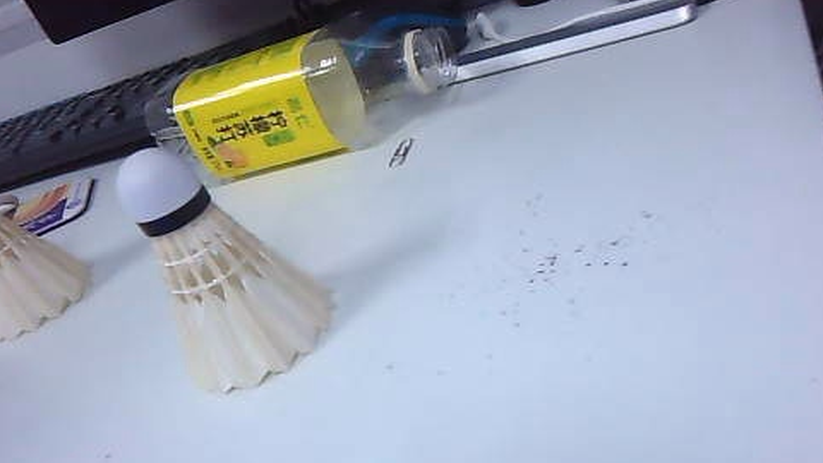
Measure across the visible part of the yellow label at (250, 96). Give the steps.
Physical size: about 5.9 cm
Endpoints: (240, 57), (269, 166)
Size in pixels = sqrt((269 - 240)^2 + (166 - 57)^2) = 113 px
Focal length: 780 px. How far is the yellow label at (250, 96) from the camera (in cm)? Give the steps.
Distance = focal length * physical size / size in pixels = 780 * 5.9 / 113 = 40.7 cm
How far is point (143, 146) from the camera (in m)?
0.560
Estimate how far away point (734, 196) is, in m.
0.271
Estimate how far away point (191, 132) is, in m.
0.431
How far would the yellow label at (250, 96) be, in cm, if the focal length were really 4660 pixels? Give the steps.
Distance = focal length * physical size / size in pixels = 4660 * 5.9 / 113 = 243.3 cm
